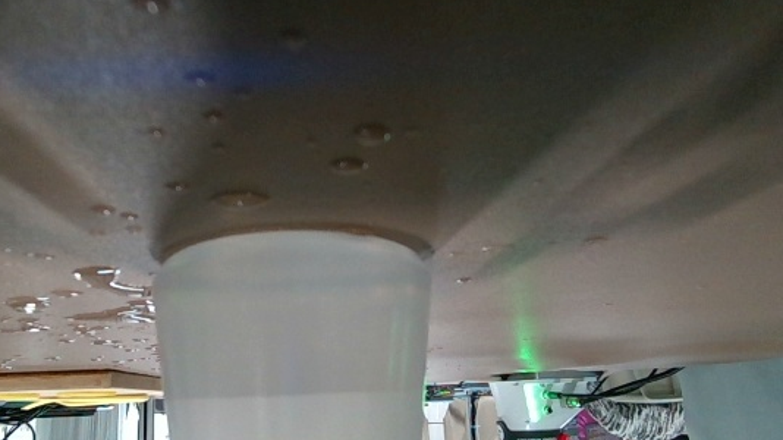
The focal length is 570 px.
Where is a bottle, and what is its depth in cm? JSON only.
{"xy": [293, 412], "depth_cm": 11.5}
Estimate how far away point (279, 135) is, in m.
0.078
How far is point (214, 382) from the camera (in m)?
0.119
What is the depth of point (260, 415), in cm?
11.5
